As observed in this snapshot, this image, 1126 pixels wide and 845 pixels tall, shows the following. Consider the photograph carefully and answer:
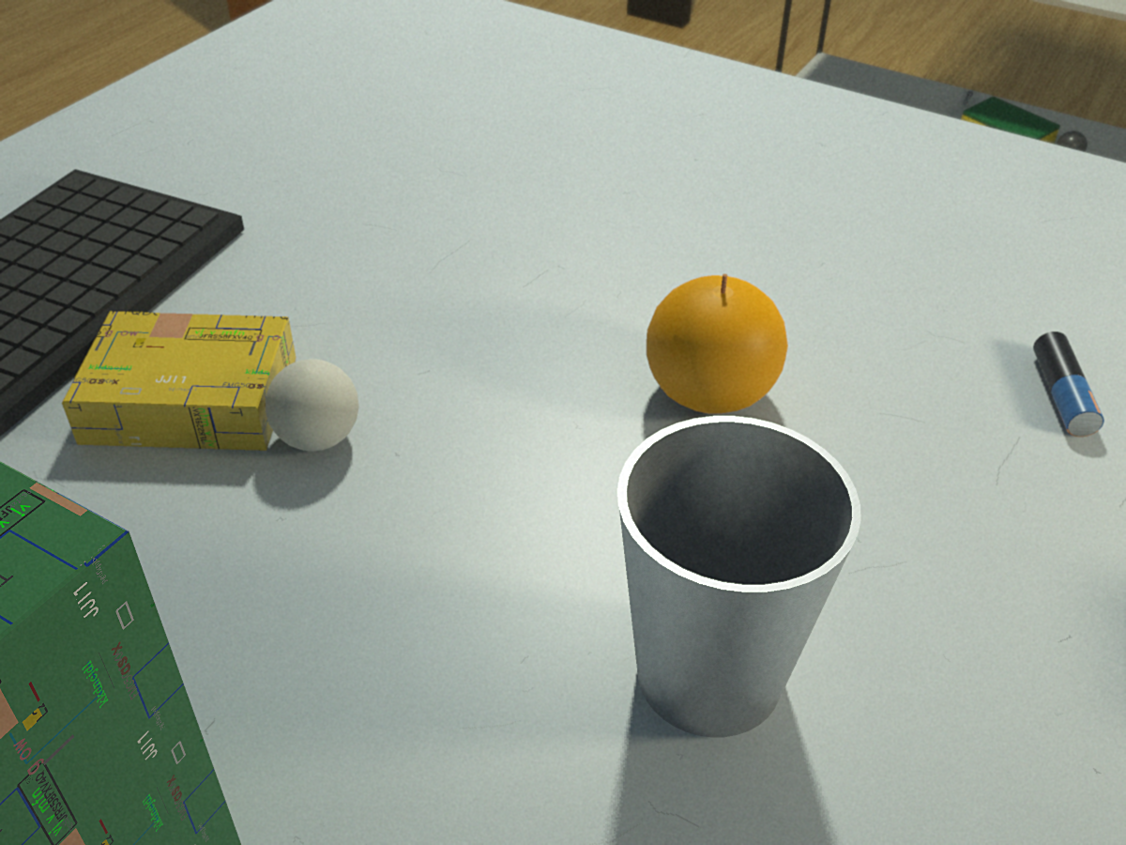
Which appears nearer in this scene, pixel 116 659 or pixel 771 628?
pixel 116 659

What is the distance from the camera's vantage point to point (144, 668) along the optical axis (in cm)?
33.3

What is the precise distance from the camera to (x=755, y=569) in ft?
1.573

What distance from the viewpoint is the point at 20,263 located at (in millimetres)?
669

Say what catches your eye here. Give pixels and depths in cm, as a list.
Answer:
- cup [735, 533]: 47.4 cm
- ball [311, 405]: 55.1 cm

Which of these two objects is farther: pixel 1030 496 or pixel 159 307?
pixel 159 307

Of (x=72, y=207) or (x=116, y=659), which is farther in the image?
(x=72, y=207)

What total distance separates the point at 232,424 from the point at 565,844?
0.264m

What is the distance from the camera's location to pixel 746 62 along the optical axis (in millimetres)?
2369

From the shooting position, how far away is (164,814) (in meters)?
0.370

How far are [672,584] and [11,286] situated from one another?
45.2cm

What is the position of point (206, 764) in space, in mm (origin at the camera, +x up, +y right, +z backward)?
(-112, -117, -381)

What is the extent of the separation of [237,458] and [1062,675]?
392 mm

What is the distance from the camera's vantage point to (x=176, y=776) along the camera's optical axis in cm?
36.8

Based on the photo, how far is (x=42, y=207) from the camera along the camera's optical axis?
71.3cm

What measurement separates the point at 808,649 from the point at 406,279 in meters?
0.331

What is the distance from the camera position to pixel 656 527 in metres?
0.460

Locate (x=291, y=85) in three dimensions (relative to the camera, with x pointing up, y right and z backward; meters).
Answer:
(0.252, -0.203, -0.870)
